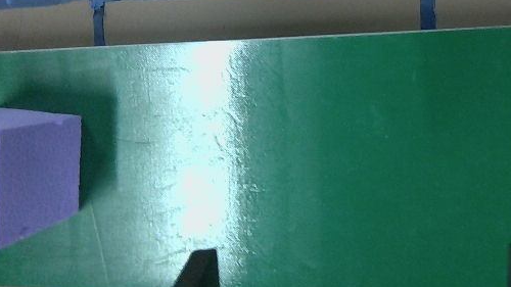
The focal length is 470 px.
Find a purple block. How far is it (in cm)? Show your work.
Position in the image: (38, 144)
Edges: (38, 111), (38, 231)
Size in the image = 231 - 111 = 120 px
Actual size ≈ 6.9 cm
Distance from the camera = focal length · actual size / size in the image = 470 · 6.9 / 120 = 27.0 cm
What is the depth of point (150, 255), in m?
0.288
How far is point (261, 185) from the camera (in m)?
0.274
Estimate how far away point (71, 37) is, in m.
0.366
